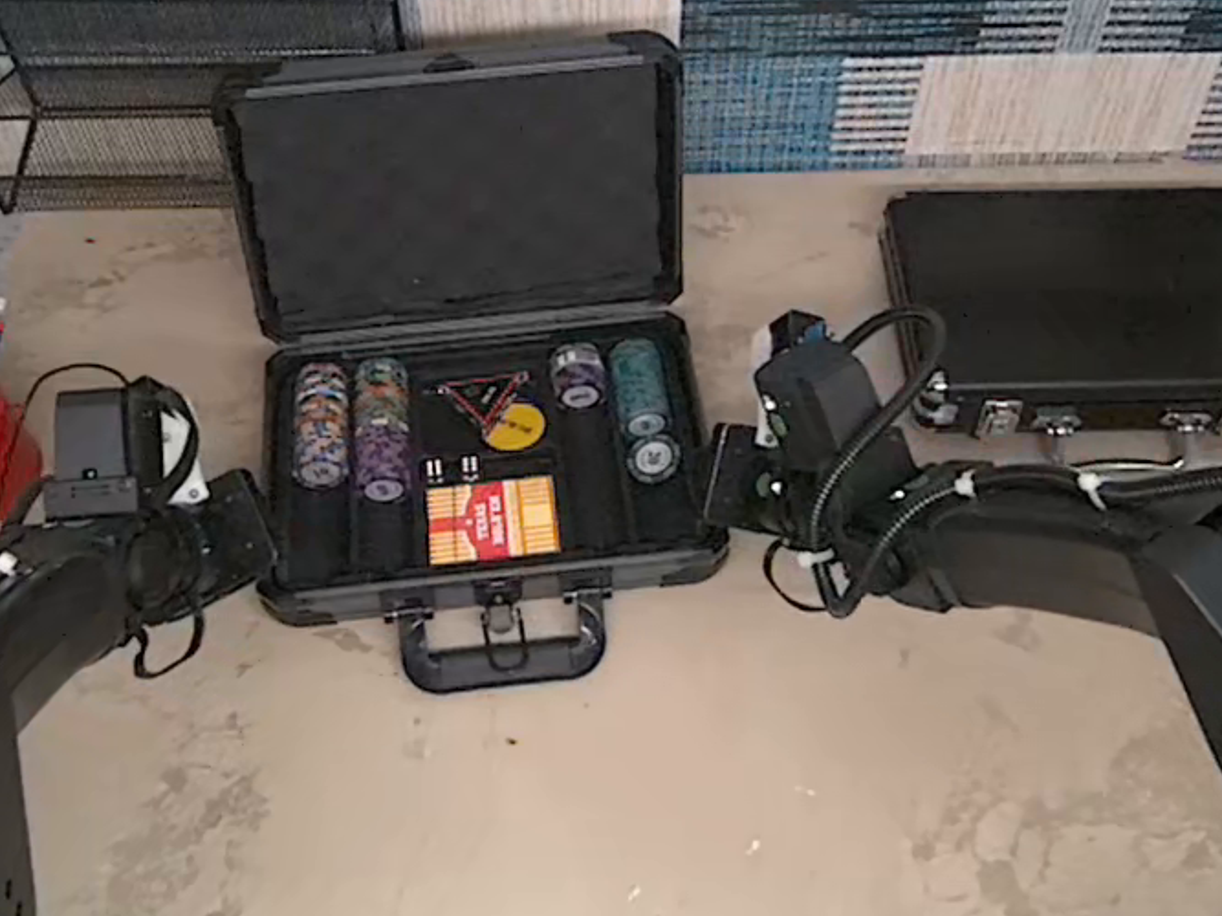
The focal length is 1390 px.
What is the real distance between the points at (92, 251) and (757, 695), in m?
0.676
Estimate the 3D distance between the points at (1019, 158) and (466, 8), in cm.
52.5
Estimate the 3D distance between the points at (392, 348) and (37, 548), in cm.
42.4
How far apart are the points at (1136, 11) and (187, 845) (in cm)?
95.8
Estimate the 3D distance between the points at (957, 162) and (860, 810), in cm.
62.1
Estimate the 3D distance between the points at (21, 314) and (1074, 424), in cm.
84.6
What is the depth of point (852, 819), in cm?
88.7
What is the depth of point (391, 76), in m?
0.961
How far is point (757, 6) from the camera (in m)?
1.142
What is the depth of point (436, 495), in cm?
100.5
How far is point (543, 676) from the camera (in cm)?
93.3
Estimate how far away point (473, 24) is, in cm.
114.3
